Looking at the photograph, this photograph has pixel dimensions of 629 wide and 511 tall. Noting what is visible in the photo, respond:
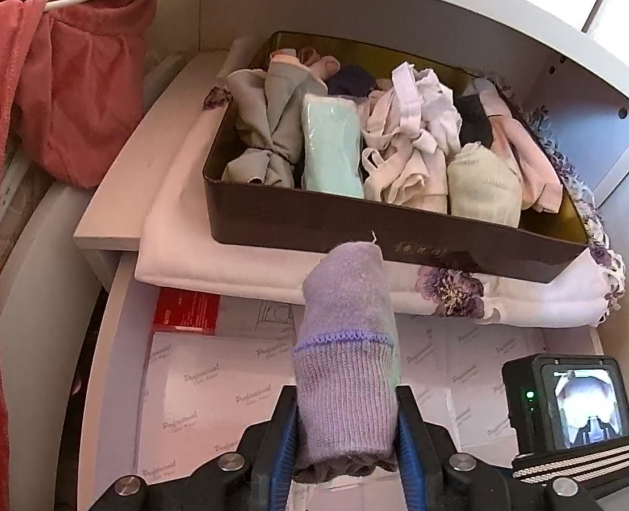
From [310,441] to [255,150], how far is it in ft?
0.598

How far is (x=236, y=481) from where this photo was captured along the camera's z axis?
0.067 metres

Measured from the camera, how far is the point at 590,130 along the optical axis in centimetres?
31.9

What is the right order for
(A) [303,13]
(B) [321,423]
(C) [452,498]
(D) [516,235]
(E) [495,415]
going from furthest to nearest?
(A) [303,13]
(E) [495,415]
(D) [516,235]
(B) [321,423]
(C) [452,498]

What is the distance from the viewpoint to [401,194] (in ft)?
0.735

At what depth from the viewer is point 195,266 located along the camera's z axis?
210 millimetres

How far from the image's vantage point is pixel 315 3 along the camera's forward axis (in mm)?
378

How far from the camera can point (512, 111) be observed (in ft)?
0.946

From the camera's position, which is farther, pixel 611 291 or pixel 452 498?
pixel 611 291

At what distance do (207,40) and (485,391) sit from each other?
570 mm

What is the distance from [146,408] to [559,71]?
2.068ft

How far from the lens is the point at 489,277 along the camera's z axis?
0.773 ft

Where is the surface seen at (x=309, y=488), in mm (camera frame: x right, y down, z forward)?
(-7, 180, 230)

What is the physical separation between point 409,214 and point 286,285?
0.086 m

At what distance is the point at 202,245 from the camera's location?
215 mm

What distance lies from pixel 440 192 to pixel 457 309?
84 millimetres

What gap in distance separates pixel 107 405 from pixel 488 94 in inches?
16.52

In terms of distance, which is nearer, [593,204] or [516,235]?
[516,235]

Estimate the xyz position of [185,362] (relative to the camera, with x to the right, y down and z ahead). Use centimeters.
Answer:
(-11.2, 8.8, 27.6)

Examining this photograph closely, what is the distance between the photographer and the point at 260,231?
0.686ft

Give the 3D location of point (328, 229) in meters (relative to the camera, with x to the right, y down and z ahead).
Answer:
(0.008, -0.016, 0.205)

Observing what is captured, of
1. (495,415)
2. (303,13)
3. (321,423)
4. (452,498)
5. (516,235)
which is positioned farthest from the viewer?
(303,13)

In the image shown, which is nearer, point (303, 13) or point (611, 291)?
point (611, 291)
